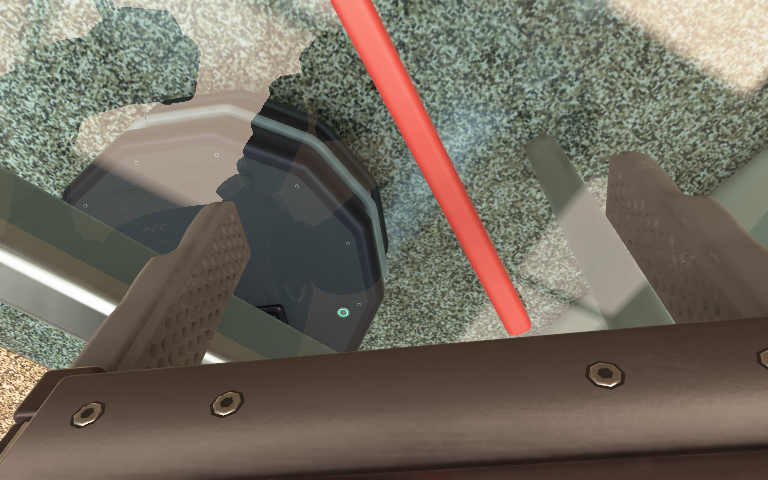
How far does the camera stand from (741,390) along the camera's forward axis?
2.49 inches

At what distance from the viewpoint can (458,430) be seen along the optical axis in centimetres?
6.4

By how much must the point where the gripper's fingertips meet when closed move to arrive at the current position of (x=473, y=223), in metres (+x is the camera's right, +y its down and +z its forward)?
(0.020, 0.004, 0.018)

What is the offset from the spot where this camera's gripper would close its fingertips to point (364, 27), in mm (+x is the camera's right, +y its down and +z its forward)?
(-16, -49, -14)

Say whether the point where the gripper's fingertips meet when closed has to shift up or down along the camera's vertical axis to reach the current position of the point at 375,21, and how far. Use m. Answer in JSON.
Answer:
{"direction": "up", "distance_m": 0.051}

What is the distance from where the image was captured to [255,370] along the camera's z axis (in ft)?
0.258

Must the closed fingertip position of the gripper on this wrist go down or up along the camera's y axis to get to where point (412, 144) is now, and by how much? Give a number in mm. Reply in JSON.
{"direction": "up", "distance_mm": 20}

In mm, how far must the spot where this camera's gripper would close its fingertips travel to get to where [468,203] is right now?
24

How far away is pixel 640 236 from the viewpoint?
0.441ft

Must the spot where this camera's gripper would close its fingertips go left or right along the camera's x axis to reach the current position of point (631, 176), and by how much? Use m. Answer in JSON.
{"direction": "right", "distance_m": 0.054}

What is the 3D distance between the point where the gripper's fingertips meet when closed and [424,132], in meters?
0.023

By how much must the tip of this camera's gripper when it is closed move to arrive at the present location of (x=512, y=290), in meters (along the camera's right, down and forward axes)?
(0.037, 0.029, 0.034)

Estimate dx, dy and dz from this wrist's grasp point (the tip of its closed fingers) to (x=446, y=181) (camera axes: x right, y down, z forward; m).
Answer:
(0.010, -0.009, 0.010)

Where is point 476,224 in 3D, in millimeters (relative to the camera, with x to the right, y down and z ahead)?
(31, -5, 182)

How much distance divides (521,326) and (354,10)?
127 mm

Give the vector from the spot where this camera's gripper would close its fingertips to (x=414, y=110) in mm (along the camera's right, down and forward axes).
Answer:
(-1, -29, -2)

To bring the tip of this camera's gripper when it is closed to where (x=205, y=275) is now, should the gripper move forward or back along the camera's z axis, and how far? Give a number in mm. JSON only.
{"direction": "back", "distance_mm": 25}

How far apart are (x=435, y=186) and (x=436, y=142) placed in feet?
0.049

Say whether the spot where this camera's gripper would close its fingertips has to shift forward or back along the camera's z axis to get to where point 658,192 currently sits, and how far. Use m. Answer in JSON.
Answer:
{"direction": "back", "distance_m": 0.034}
